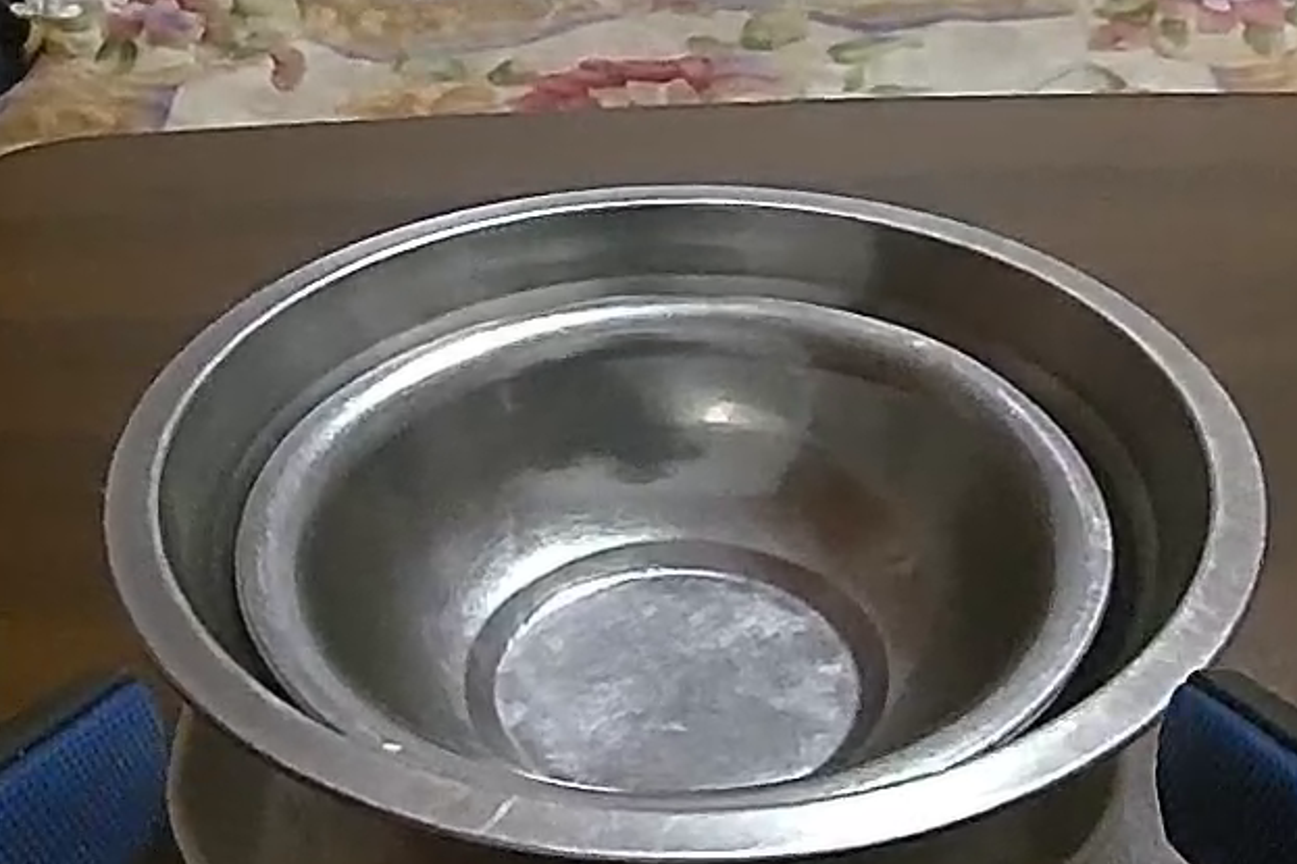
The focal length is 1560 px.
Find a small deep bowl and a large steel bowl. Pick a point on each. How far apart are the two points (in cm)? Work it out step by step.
Small deep bowl: pixel (606, 542), depth ≈ 28.8 cm
Large steel bowl: pixel (1160, 440), depth ≈ 23.6 cm
Offset across the image ≈ 9.2 cm
Depth offset = 28.8 - 23.6 = 5.2 cm
Distance = sqrt(offset across the image^2 + depth offset^2) = sqrt(9.2^2 + 5.2^2) = 10.6 cm
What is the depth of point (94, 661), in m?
0.31
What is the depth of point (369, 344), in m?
0.28
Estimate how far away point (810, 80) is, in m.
1.44
